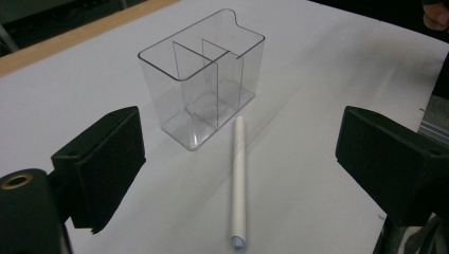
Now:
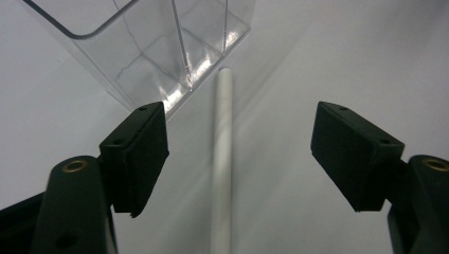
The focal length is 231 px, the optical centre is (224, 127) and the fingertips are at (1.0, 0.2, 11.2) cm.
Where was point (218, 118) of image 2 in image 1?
[236, 143]
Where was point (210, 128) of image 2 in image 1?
[230, 152]
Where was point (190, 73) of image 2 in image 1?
[217, 119]
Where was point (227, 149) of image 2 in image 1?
[242, 163]
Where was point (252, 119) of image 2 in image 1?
[259, 147]
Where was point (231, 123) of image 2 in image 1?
[244, 148]
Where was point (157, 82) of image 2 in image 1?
[194, 125]
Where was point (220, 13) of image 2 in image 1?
[236, 87]
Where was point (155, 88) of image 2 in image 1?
[192, 128]
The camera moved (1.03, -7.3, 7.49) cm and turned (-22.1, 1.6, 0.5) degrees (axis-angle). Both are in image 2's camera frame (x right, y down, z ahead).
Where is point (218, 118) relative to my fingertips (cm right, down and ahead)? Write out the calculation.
Same point in image 1: (236, 143)
Lens distortion: small
Corrected for the turn = (236, 143) rotated by (22.1, -1.6, -0.5) degrees = (230, 51)
Disparity in y = 51 - 118 = -67 px
Pixels from centre = 51 - 127 = -76 px
Depth = (focal length * move down - pixels from centre * move ahead) / disparity = (231 * (-7.3) - (-76) * 7.49) / (-67) = (-1686.3 - (-569.24)) / (-67) = -1117.06 / (-67) = 16.7 cm
Right of the camera = (x - centre x) * depth / focal length = (218 - 224) * 16.7 / 231 = -0.4 cm
Down from the camera = (y - centre y) * depth / focal length = (118 - 127) * 16.7 / 231 = -0.7 cm
From the fingertips = (right, down, depth) - fingertips = (-0.4, -0.7, 16.7) - (1.0, 0.2, 11.2) = (-1.4, -0.9, 5.5) cm
Is that point where the fingertips would close? no
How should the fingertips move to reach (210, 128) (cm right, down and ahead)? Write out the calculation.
Same point in image 1: (230, 152)
Lens distortion: small
Corrected for the turn = (230, 152) rotated by (22.1, -1.6, -0.5) degrees = (223, 61)
Disparity in y = 61 - 128 = -67 px
Pixels from centre = 61 - 127 = -66 px
Depth = (focal length * move down - pixels from centre * move ahead) / disparity = (231 * (-7.3) - (-66) * 7.49) / (-67) = (-1686.3 - (-494.34)) / (-67) = -1191.96 / (-67) = 17.8 cm
Right of the camera = (x - centre x) * depth / focal length = (210 - 224) * 17.8 / 231 = -1.1 cm
Down from the camera = (y - centre y) * depth / focal length = (128 - 127) * 17.8 / 231 = 0.1 cm
From the fingertips = (right, down, depth) - fingertips = (-1.1, 0.1, 17.8) - (1.0, 0.2, 11.2) = (-2.1, -0.1, 6.6) cm
Is that point where the fingertips would close? no
